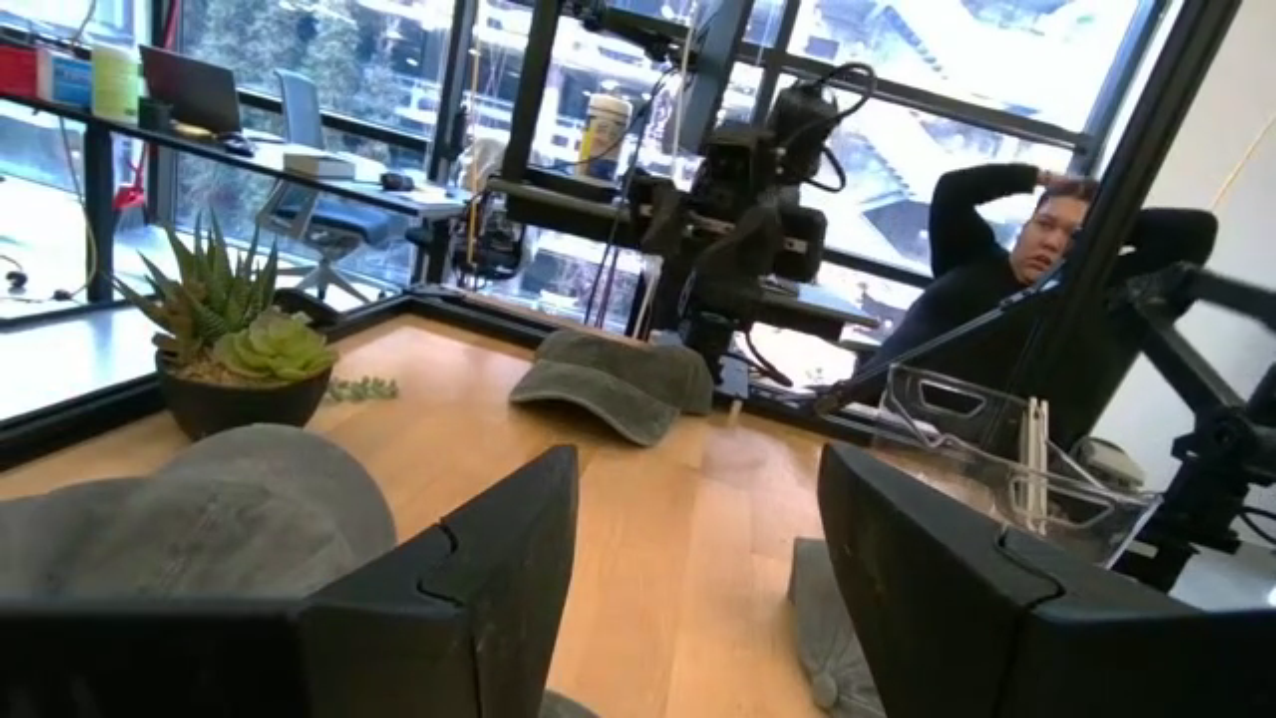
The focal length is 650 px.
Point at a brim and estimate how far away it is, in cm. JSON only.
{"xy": [579, 385], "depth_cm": 62.7}
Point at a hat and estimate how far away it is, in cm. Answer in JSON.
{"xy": [644, 381], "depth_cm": 67.5}
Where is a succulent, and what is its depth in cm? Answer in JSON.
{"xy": [276, 350], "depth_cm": 41.9}
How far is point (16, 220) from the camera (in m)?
3.090
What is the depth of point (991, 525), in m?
0.076
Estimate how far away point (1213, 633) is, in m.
0.042
